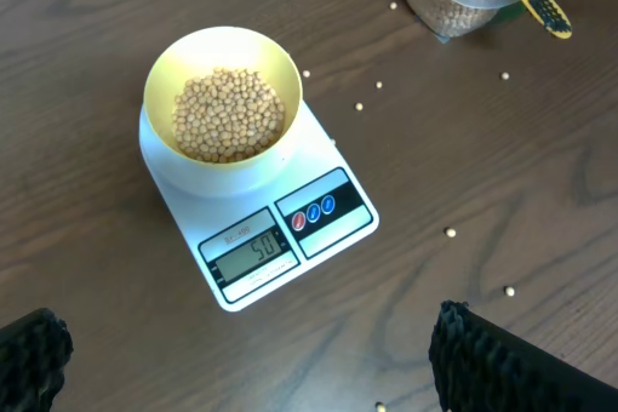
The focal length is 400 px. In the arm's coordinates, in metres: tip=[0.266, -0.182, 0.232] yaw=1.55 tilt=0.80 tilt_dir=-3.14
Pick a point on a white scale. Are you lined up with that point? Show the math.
White scale: at (265, 232)
Spot straight below the gripper: (255, 336)
Offset right in the picture ~ 0.008 m
Offset up in the picture ~ 0.082 m
Picture right, in the arm's axes = (cos(yaw), sin(yaw)) = (cos(1.55), sin(1.55)) = (0.021, 1.000)
Picture up, in the arm's axes = (-sin(yaw), cos(yaw)) = (-1.000, 0.021)
Move = offset right * picture right + offset up * picture up = 0.008 * (0.021, 1.000) + 0.082 * (-1.000, 0.021) = (-0.082, 0.010) m
New position = tip + move = (0.266, -0.182) + (-0.082, 0.010) = (0.184, -0.172) m
Distance to move = sqrt((-0.082)**2 + 0.010**2) = 0.083 m
Lined up (within 0.02 m)? 0.083 >= 0.02, so no
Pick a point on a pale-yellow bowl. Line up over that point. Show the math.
Pale-yellow bowl: at (230, 47)
Spot straight below the gripper: (255, 336)
Offset right in the picture ~ -0.021 m
Offset up in the picture ~ 0.226 m
Picture right, in the arm's axes = (cos(yaw), sin(yaw)) = (cos(1.55), sin(1.55)) = (0.021, 1.000)
Picture up, in the arm's axes = (-sin(yaw), cos(yaw)) = (-1.000, 0.021)
Move = offset right * picture right + offset up * picture up = -0.021 * (0.021, 1.000) + 0.226 * (-1.000, 0.021) = (-0.226, -0.016) m
New position = tip + move = (0.266, -0.182) + (-0.226, -0.016) = (0.040, -0.198) m
Distance to move = sqrt((-0.226)**2 + (-0.016)**2) = 0.227 m
Lined up to begin with (within 0.02 m)? 0.227 >= 0.02, so no
